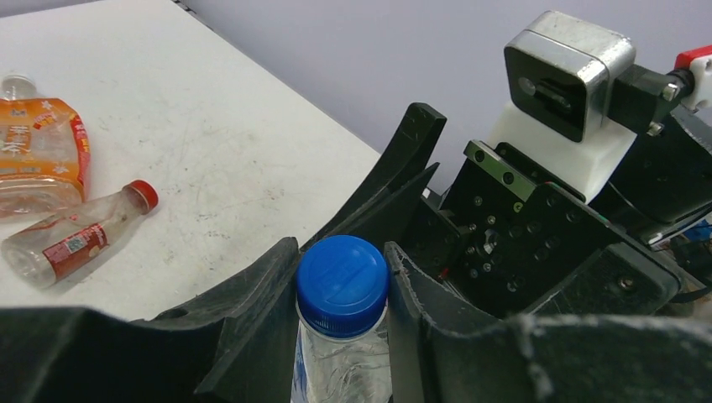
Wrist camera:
Edge to edge, how wide is the red-and-white label seen at x=67, y=255? Tell me briefly.
=> 3.1 cm, roughly.
How far into the scene is the red-and-white label seen at x=67, y=255, counting from the camera? Answer in a sentence.
=> The camera is 34.9 cm from the red-and-white label seen at x=67, y=255.
